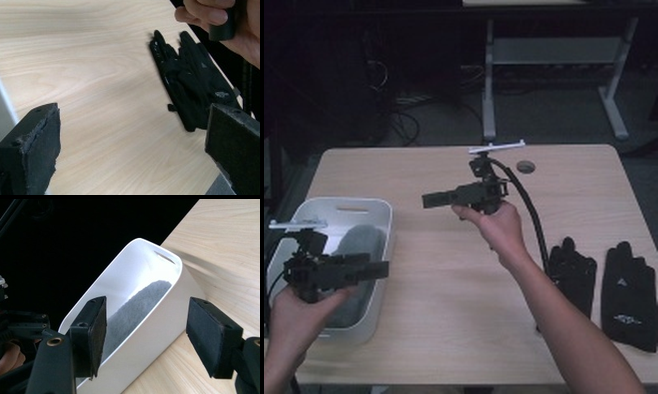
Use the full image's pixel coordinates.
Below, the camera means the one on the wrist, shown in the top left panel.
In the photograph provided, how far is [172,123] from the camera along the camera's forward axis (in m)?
0.389

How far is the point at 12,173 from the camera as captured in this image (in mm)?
63

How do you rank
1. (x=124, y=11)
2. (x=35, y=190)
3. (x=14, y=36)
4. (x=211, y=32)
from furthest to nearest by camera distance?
(x=124, y=11)
(x=14, y=36)
(x=211, y=32)
(x=35, y=190)

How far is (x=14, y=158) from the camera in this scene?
0.062 m

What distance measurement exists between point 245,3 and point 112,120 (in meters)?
0.200

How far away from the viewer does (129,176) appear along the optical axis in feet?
0.953

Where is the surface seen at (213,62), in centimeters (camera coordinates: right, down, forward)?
(19.6, -8.2, 56.6)

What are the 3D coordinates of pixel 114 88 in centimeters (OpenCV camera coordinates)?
(-2.3, -1.4, 35.2)

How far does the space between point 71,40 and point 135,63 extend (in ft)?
0.393

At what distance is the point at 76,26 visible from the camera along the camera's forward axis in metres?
0.369

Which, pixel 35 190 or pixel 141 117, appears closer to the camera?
pixel 35 190

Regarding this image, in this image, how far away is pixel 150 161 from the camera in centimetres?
32.2

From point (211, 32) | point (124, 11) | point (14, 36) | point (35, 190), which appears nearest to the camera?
point (35, 190)

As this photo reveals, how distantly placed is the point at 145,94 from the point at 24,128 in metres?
0.317

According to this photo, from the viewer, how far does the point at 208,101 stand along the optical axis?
1.495 feet

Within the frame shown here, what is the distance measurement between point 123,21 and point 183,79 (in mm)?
162

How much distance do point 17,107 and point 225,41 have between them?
9.23 inches

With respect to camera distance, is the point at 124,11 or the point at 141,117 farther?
the point at 124,11

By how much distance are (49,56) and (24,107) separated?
8.8 centimetres

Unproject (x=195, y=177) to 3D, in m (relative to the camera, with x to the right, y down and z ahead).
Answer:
(0.099, 0.122, 0.358)

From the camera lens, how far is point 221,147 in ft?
0.305

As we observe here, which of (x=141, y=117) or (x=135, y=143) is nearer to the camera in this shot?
(x=135, y=143)

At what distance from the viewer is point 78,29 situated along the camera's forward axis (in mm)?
368
